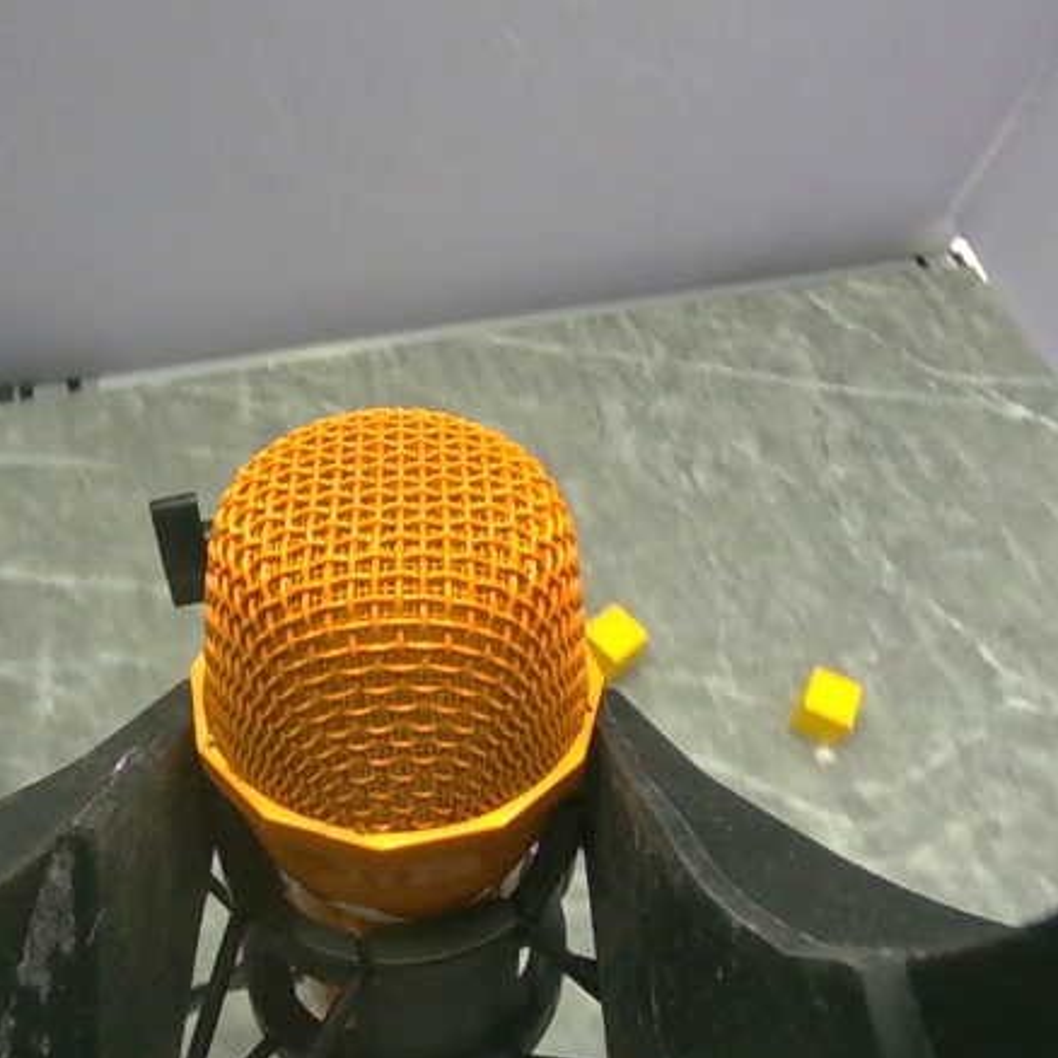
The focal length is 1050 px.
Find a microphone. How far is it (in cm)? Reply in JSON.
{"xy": [397, 677], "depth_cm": 10.4}
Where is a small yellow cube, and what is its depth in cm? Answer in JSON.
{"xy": [824, 713], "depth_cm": 52.1}
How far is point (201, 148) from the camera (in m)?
0.58
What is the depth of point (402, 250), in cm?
67.0
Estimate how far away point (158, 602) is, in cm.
56.7
